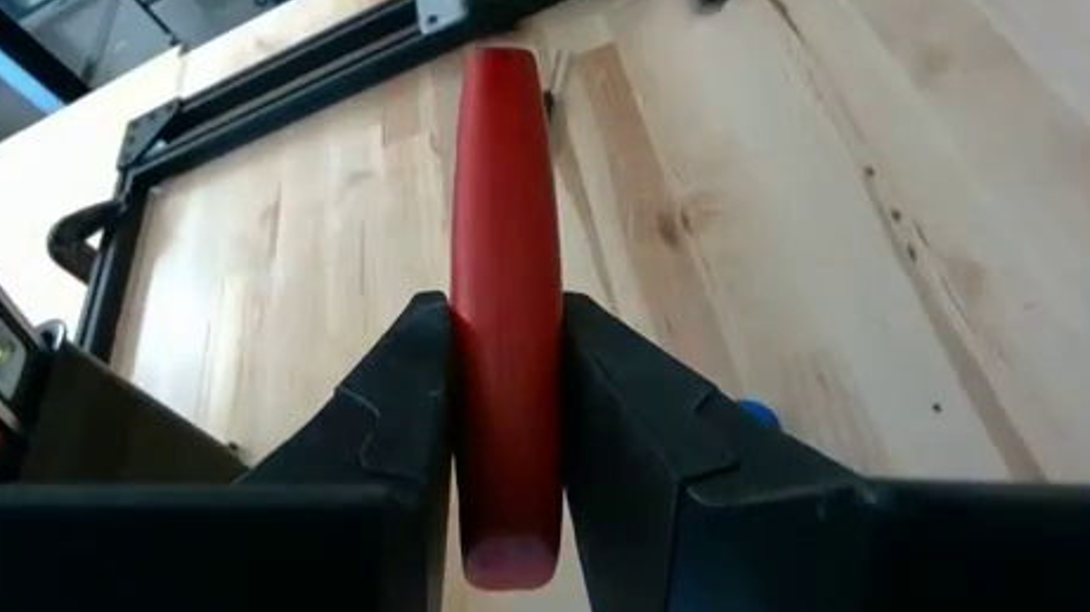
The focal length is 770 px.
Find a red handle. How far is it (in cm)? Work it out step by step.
Position in the image: (504, 386)
Edges: (452, 317), (563, 317)
Apparent size = 563 - 452 = 111 px
Physical size ≈ 1.3 cm
Distance = focal length · physical size / apparent size = 770 · 1.3 / 111 = 9.0 cm
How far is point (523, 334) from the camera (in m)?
0.09
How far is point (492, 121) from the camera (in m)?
0.10
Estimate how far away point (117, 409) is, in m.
0.33
